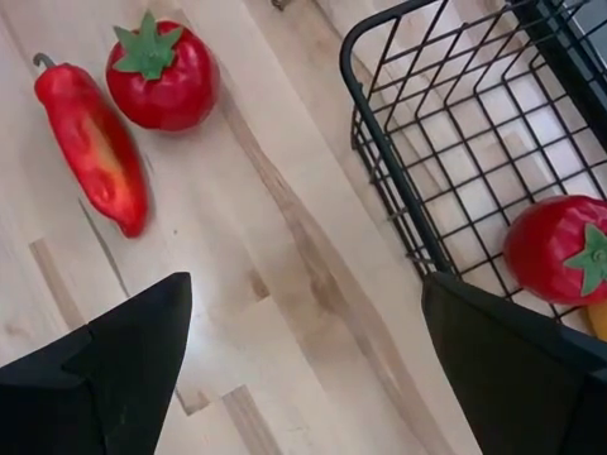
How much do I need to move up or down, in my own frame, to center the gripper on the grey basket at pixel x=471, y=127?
Up by 0.016 meters
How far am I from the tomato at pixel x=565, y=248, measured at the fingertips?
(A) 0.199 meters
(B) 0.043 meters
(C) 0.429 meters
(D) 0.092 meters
A
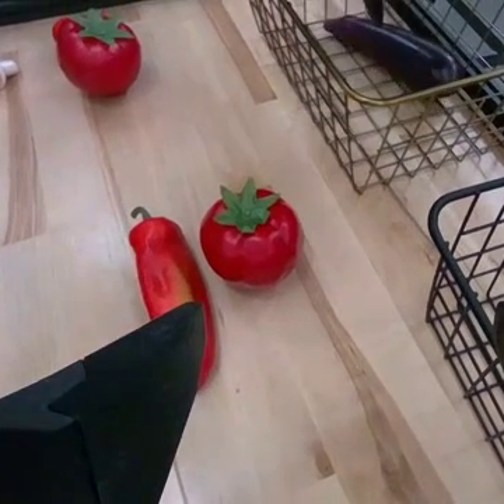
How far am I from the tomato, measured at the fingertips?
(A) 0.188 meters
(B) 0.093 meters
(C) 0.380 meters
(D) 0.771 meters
A
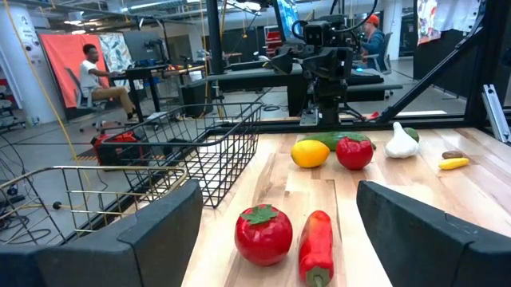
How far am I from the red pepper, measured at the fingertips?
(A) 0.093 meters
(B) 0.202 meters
B
